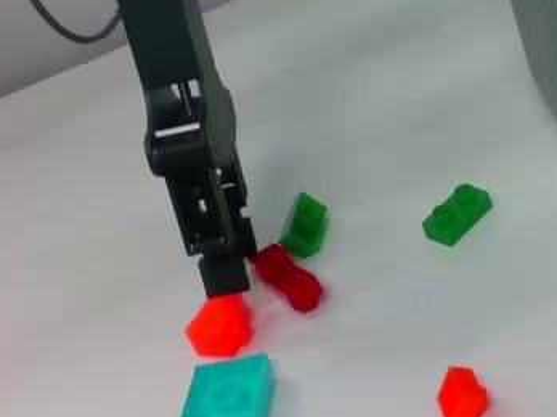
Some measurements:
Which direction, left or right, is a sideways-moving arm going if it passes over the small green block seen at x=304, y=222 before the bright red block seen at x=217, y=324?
left
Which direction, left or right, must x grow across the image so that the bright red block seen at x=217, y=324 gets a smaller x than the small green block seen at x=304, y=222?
right
